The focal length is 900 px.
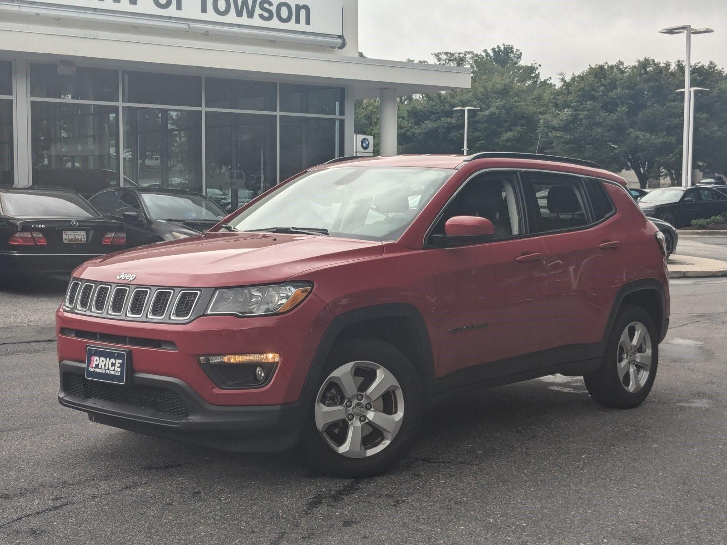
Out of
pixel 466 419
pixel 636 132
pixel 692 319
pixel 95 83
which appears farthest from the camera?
pixel 636 132

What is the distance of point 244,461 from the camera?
4836 millimetres

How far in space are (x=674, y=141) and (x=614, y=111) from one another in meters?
5.00

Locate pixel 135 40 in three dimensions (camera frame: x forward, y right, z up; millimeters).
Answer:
(18578, -4719, 4814)

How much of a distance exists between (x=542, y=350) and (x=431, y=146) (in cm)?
6449

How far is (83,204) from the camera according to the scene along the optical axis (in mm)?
13297

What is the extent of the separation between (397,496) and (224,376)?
1017mm

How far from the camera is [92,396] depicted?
14.8 feet

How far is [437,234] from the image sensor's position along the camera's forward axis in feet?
16.3

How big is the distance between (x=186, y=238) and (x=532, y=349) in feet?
7.26

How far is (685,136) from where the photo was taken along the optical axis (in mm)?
36375

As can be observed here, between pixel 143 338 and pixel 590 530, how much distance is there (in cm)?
220

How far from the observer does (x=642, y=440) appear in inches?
214

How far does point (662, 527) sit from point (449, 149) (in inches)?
2572

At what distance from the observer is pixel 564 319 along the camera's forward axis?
568cm

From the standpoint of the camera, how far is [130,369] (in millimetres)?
4234

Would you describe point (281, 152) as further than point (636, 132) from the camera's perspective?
No

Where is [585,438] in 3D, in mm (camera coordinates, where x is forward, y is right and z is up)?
(5465, 1352, -1012)

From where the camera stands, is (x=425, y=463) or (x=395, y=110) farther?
(x=395, y=110)

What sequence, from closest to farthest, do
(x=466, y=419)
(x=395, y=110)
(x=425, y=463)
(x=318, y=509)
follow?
(x=318, y=509) < (x=425, y=463) < (x=466, y=419) < (x=395, y=110)

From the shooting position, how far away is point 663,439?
5.48m

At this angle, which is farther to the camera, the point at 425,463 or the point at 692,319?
the point at 692,319

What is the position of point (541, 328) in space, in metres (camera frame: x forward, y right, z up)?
(5.52, 1.10, -0.35)
